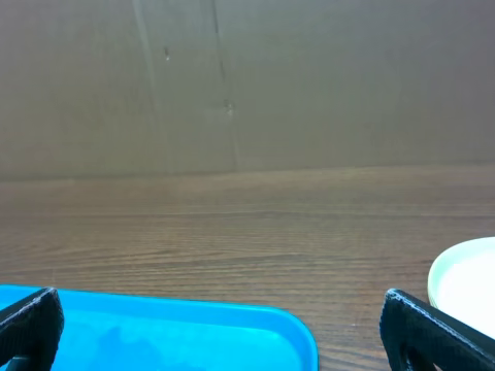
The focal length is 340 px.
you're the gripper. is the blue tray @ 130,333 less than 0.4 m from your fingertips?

yep

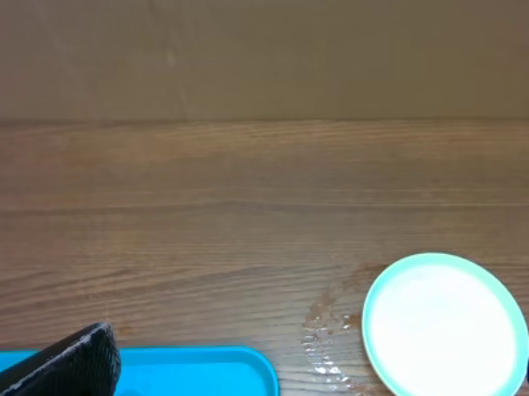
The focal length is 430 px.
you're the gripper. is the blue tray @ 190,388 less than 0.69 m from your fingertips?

yep

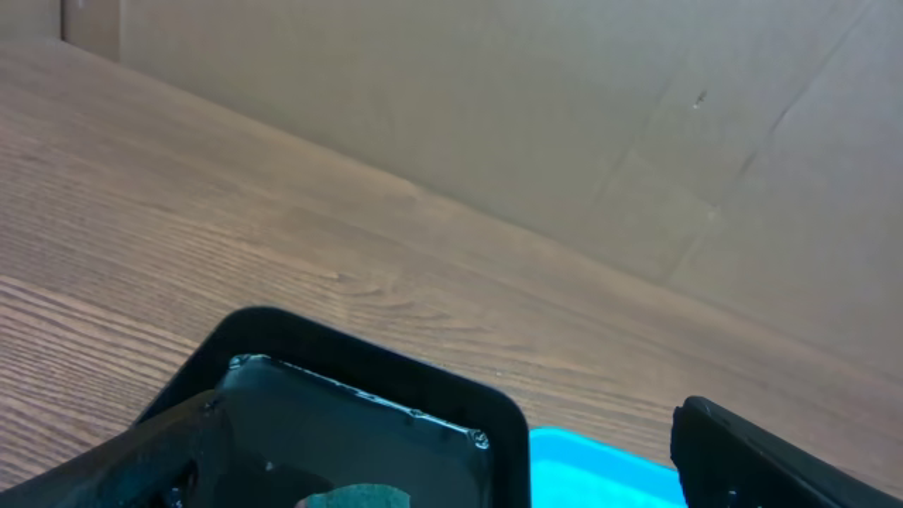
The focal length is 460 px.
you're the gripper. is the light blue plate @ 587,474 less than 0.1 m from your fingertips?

nope

